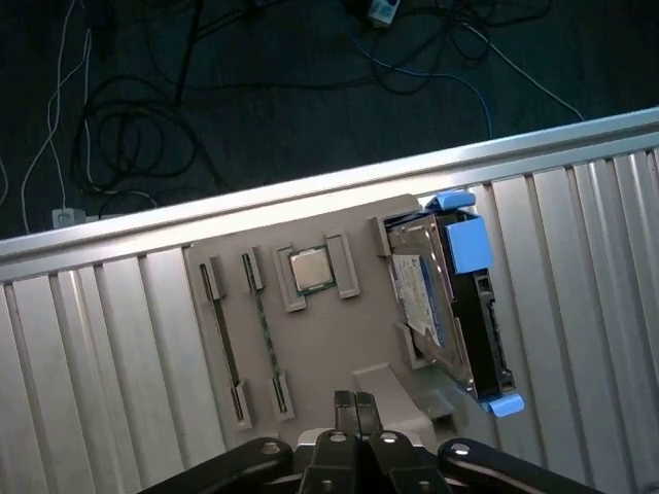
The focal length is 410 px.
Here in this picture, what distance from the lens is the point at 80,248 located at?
361mm

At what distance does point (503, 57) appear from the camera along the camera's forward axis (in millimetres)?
1217

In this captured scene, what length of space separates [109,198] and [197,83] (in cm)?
42.3

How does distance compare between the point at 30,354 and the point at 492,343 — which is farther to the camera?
the point at 30,354

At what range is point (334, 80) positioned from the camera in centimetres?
120.0

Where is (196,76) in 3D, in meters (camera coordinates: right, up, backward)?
(-0.391, 0.515, -1.185)

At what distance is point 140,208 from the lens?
1189mm

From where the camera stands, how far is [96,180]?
1187 mm

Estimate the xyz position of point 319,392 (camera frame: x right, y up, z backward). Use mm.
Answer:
(-9, -125, -361)

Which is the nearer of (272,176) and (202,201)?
(202,201)

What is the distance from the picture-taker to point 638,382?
379 millimetres

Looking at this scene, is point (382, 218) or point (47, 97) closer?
point (382, 218)

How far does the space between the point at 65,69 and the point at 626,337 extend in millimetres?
1465

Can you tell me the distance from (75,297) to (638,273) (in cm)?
51.8

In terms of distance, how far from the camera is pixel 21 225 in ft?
3.877

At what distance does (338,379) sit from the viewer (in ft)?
1.186

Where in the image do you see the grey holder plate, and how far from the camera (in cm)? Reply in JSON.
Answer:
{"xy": [309, 345], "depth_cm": 36.1}

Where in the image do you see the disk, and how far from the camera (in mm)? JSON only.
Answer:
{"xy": [444, 310], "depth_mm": 229}

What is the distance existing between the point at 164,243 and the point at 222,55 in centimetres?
101.5
